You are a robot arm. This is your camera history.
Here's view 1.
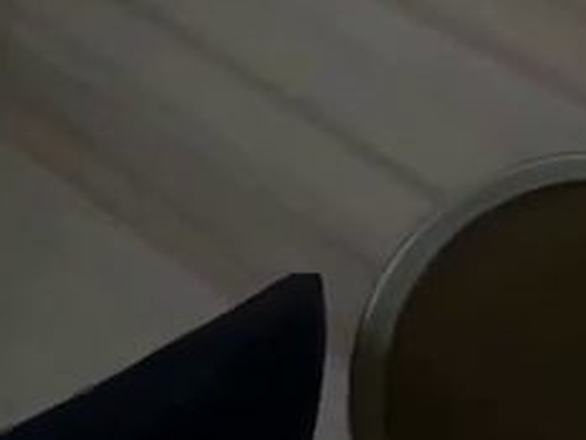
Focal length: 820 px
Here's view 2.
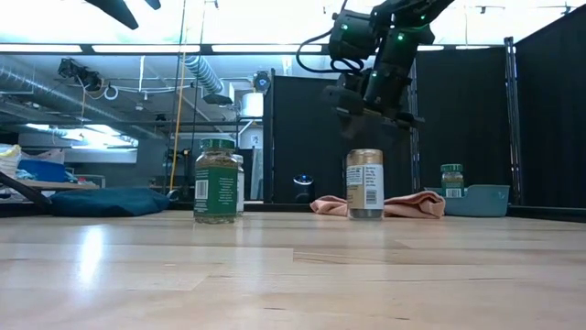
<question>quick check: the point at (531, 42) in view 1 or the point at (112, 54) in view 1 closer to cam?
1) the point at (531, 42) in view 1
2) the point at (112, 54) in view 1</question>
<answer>1</answer>
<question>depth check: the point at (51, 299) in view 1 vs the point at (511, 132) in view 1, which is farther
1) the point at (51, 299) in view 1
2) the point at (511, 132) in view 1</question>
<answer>1</answer>
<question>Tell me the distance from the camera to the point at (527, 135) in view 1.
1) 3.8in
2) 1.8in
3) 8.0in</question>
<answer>3</answer>
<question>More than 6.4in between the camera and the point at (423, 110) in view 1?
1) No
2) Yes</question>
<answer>2</answer>
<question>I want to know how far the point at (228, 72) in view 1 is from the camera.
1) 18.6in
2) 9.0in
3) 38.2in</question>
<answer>2</answer>
